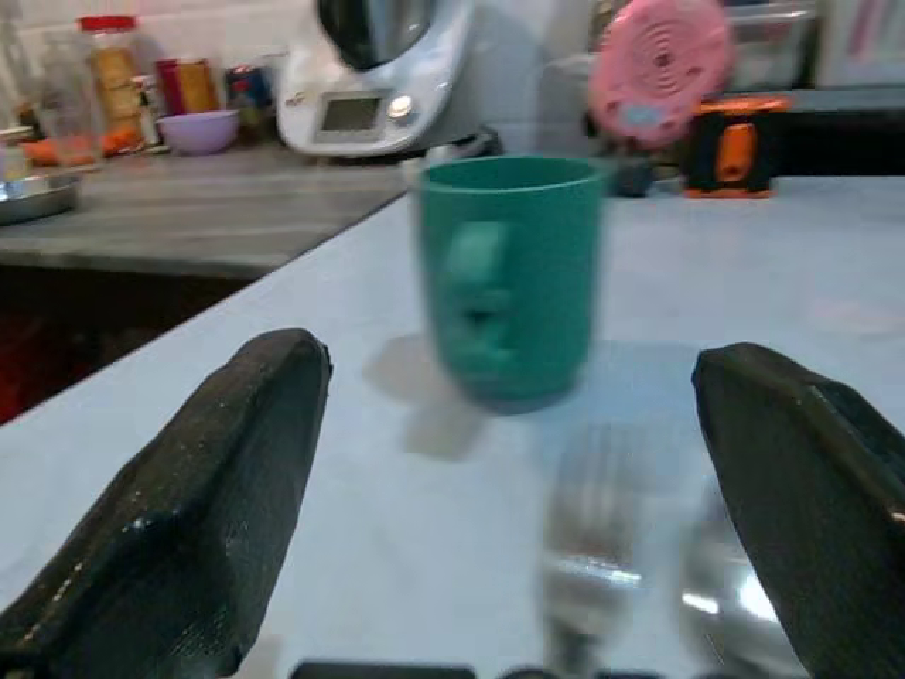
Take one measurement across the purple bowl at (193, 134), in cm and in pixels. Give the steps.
Actual size: about 12.1 cm
Endpoints: (164, 137), (236, 130)
Apparent size = sqrt((236 - 164)^2 + (137 - 130)^2) = 72 px
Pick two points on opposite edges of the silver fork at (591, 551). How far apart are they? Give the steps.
Actual size: about 2.6 cm
Endpoints: (545, 551), (634, 551)
Apparent size = 634 - 545 = 89 px
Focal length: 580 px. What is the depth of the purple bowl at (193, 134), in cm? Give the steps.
Distance from the camera = focal length * actual size / apparent size = 580 * 12.1 / 72 = 97.5 cm
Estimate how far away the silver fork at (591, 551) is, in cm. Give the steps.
Distance from the camera = focal length * actual size / apparent size = 580 * 2.6 / 89 = 16.9 cm
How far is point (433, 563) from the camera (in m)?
0.172
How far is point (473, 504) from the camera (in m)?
0.194
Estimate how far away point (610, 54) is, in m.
0.583
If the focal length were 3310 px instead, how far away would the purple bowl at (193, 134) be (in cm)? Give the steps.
Distance from the camera = focal length * actual size / apparent size = 3310 * 12.1 / 72 = 556.3 cm
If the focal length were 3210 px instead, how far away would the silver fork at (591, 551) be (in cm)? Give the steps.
Distance from the camera = focal length * actual size / apparent size = 3210 * 2.6 / 89 = 93.8 cm
